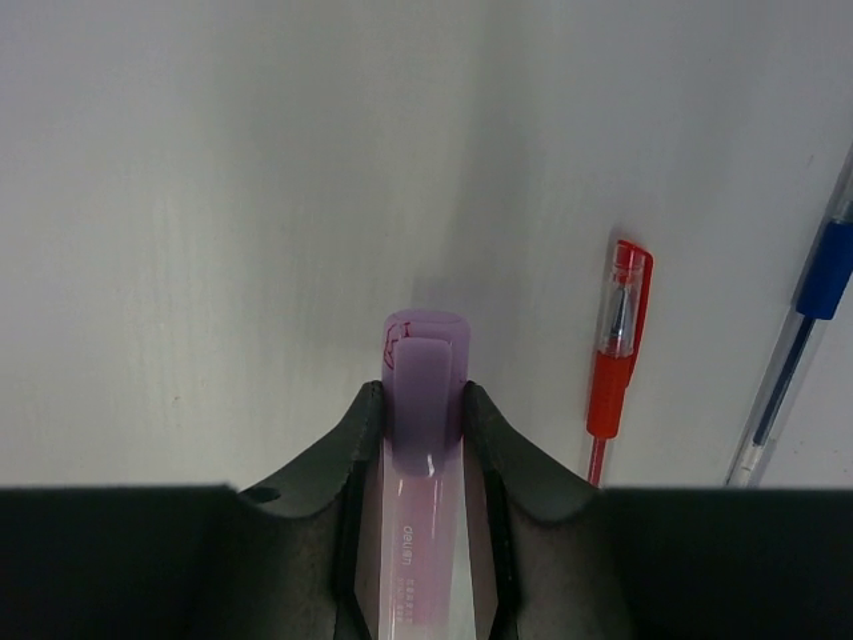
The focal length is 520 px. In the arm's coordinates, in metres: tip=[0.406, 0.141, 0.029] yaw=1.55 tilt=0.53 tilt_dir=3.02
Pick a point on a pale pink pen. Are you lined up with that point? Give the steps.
Pale pink pen: at (427, 367)
Where the gripper would land: (425, 393)
Error right in the image ≈ 0.000 m
Error up in the image ≈ 0.012 m
Image right, in the arm's axes = (cos(yaw), sin(yaw)) = (cos(1.55), sin(1.55)) = (0.021, 1.000)
Image up, in the arm's axes = (-sin(yaw), cos(yaw)) = (-1.000, 0.021)
Move = error right × image right + error up × image up = 0.000 × (0.021, 1.000) + 0.012 × (-1.000, 0.021) = (-0.012, 0.000) m
New position = tip + move = (0.406, 0.141) + (-0.012, 0.000) = (0.394, 0.141) m
Distance to move = √((-0.012)² + 0.000²) = 0.012 m
Lined up (within 0.02 m)? 0.012 < 0.02, so yes
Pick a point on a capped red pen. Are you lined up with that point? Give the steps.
Capped red pen: at (615, 358)
Where the gripper would land: (425, 393)
Error right in the image ≈ 0.060 m
Error up in the image ≈ 0.003 m
Image right, in the arm's axes = (cos(yaw), sin(yaw)) = (cos(1.55), sin(1.55)) = (0.021, 1.000)
Image up, in the arm's axes = (-sin(yaw), cos(yaw)) = (-1.000, 0.021)
Move = error right × image right + error up × image up = 0.060 × (0.021, 1.000) + 0.003 × (-1.000, 0.021) = (-0.002, 0.060) m
New position = tip + move = (0.406, 0.141) + (-0.002, 0.060) = (0.404, 0.201) m
Distance to move = √((-0.002)² + 0.060²) = 0.060 m
Lined up (within 0.02 m)? 0.060 ≥ 0.02, so no
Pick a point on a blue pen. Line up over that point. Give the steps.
Blue pen: at (804, 320)
Where the gripper would land: (425, 393)
Error right in the image ≈ 0.125 m
Error up in the image ≈ 0.012 m
Image right, in the arm's axes = (cos(yaw), sin(yaw)) = (cos(1.55), sin(1.55)) = (0.021, 1.000)
Image up, in the arm's axes = (-sin(yaw), cos(yaw)) = (-1.000, 0.021)
Move = error right × image right + error up × image up = 0.125 × (0.021, 1.000) + 0.012 × (-1.000, 0.021) = (-0.009, 0.125) m
New position = tip + move = (0.406, 0.141) + (-0.009, 0.125) = (0.397, 0.266) m
Distance to move = √((-0.009)² + 0.125²) = 0.125 m
Already lined up (within 0.02 m)? 0.125 ≥ 0.02, so no
